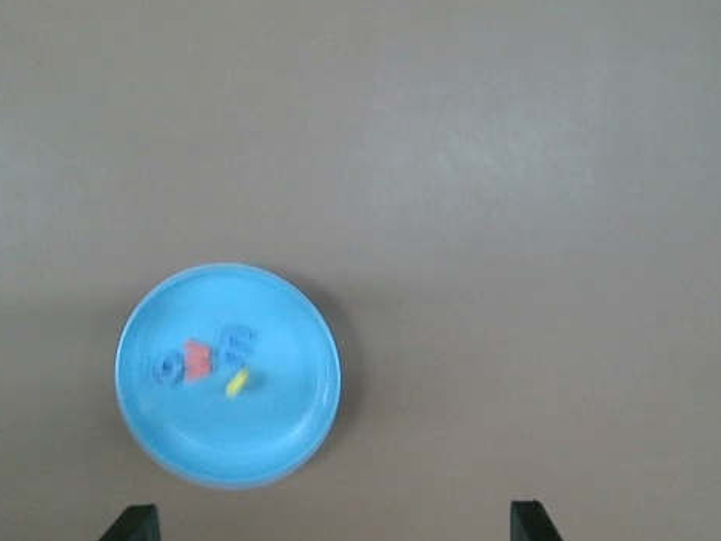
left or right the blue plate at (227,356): left
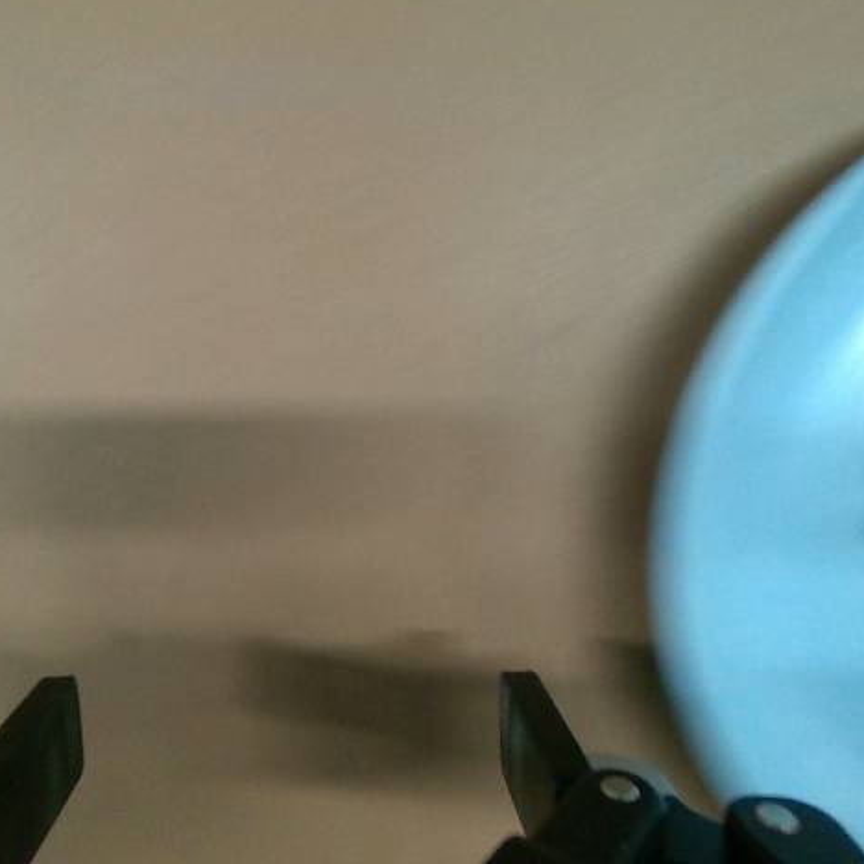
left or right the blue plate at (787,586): right
